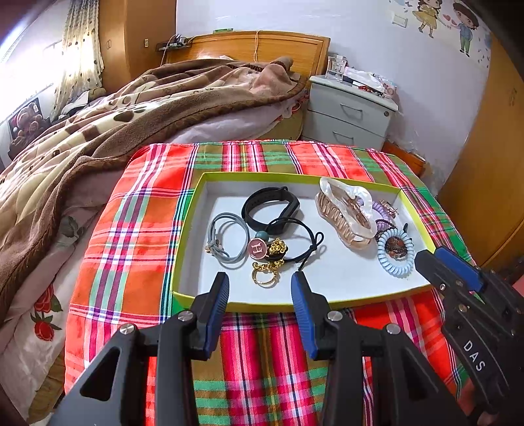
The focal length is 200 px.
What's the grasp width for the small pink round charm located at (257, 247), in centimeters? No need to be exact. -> Around 2 centimeters across.
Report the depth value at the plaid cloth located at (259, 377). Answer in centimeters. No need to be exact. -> The camera is 12 centimeters from the plaid cloth located at (259, 377).
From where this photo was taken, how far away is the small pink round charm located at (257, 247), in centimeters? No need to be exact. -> 19 centimeters from the camera.
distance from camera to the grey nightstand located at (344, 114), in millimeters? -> 725 millimeters.
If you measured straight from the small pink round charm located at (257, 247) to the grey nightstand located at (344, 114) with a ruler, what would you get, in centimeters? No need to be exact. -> About 83 centimeters apart.
